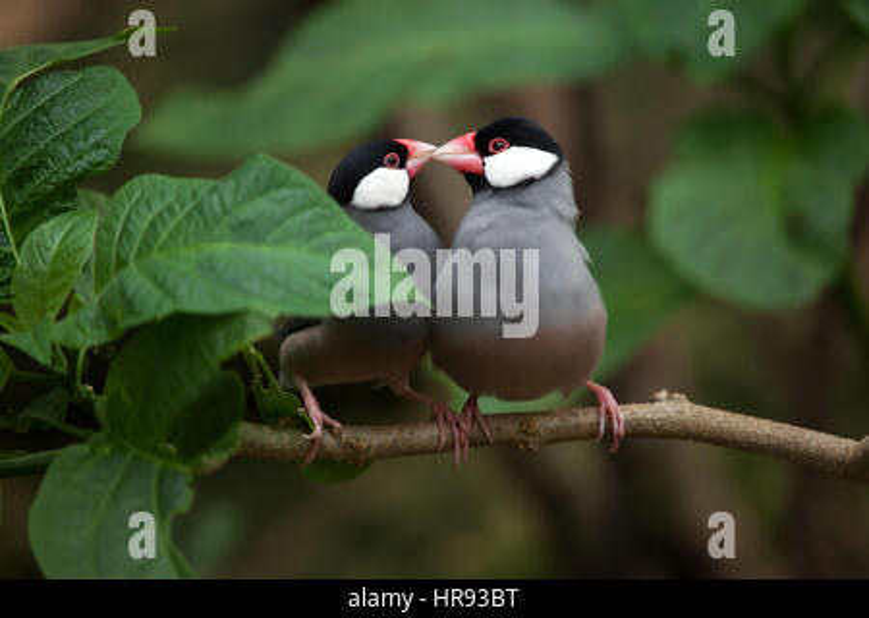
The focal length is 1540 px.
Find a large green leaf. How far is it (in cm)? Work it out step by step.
Location: (217, 252)
Opposite edges: (58, 325), (356, 224)
Apparent span = sqrt((356 - 58)^2 + (325 - 224)^2) = 315 px
True span ≈ 9.5 cm
Depth = focal length * true span / apparent span = 1540 * 9.5 / 315 = 46.4 cm
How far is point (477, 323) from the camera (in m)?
0.545
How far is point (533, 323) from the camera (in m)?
0.552
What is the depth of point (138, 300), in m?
0.458
